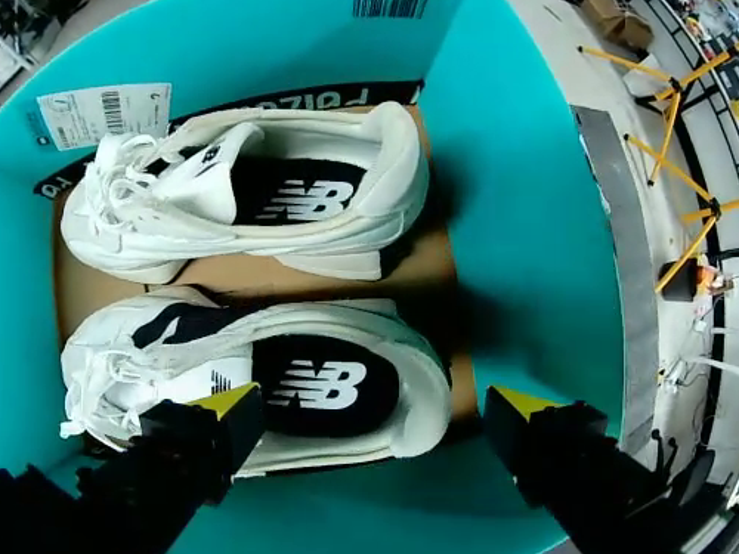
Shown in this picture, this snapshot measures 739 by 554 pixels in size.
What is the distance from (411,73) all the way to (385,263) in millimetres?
146

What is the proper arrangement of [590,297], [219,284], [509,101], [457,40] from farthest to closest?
[219,284]
[457,40]
[509,101]
[590,297]

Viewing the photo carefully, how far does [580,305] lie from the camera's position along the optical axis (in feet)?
0.347

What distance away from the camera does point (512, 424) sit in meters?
0.085

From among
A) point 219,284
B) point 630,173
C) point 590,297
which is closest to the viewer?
point 590,297

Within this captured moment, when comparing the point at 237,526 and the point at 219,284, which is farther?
the point at 219,284

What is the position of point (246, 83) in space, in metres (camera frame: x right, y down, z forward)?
(-0.084, -0.131, 0.169)

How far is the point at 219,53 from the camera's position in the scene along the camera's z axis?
0.438 feet

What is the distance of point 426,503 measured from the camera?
0.458 ft

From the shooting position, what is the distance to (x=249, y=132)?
0.437 feet

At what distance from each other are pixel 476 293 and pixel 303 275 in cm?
12.3

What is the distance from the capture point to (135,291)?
0.208 metres

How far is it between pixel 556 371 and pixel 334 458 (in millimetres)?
117

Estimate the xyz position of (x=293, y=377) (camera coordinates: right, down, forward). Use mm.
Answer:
(-45, 59, 171)

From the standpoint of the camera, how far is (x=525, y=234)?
0.137 m

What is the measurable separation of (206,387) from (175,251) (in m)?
0.073

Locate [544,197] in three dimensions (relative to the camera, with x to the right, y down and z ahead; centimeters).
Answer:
(7.6, -3.5, 11.7)

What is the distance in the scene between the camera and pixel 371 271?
0.208m

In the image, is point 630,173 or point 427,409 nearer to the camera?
point 427,409

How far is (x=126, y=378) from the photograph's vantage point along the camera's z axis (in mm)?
125

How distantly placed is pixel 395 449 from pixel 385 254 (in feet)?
0.450

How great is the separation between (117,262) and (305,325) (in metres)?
0.144

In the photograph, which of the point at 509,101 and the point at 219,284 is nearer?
the point at 509,101
